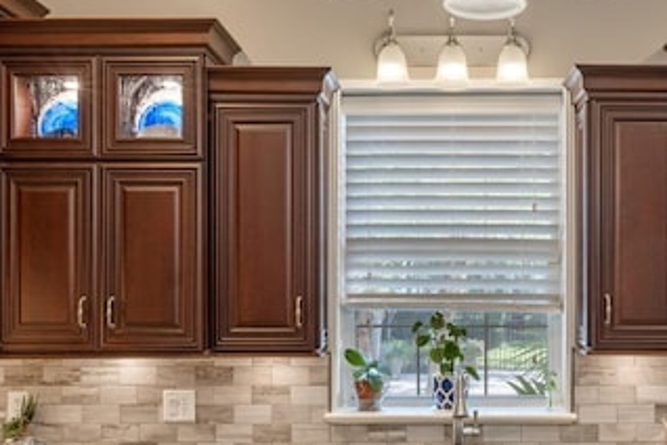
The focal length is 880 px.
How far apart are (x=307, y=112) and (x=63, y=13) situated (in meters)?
1.20

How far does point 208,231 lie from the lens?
3.27 m

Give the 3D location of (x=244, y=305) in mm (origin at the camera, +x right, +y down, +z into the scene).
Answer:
(-315, 301, 3221)

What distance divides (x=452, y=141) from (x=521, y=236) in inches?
18.9

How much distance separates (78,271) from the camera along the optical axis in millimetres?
3273

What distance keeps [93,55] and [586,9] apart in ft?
6.18

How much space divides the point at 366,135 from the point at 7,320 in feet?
4.97

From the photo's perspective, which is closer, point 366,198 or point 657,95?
point 657,95

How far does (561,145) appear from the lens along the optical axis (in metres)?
3.52

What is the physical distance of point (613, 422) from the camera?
331 centimetres

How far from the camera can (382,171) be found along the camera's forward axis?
366 cm

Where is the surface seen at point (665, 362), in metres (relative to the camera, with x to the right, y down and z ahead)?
(1.30, 0.54, 3.29)

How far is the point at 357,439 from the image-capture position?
3445 mm

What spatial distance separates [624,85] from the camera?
3.11m

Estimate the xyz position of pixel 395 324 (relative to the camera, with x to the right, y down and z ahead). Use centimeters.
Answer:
(26, 43, 369)

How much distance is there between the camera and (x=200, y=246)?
127 inches

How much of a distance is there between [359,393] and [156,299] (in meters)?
0.89

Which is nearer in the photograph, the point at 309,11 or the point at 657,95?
the point at 657,95

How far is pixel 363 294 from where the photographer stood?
3.61 meters

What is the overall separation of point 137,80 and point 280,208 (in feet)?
2.26
